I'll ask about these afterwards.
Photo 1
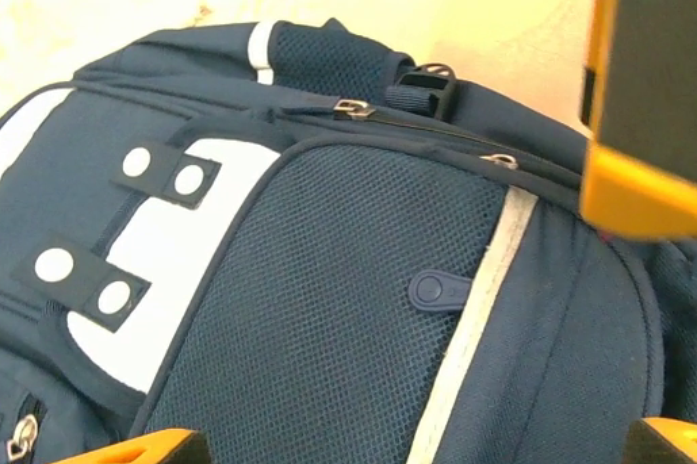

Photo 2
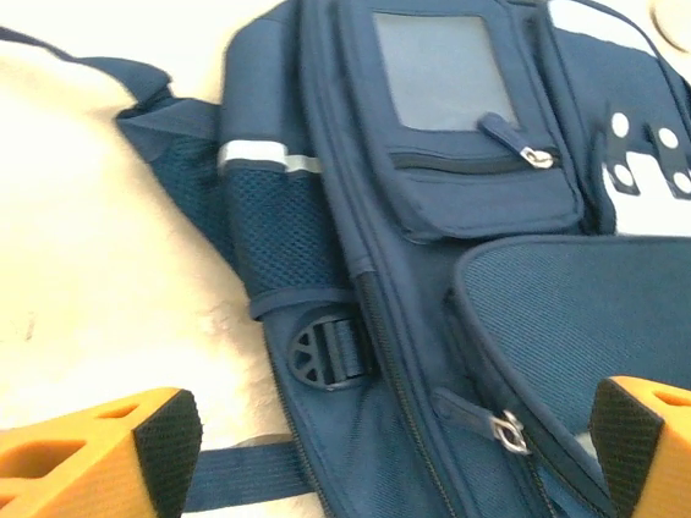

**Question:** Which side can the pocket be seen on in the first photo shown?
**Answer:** Left

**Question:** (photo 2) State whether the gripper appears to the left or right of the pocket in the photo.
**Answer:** Left

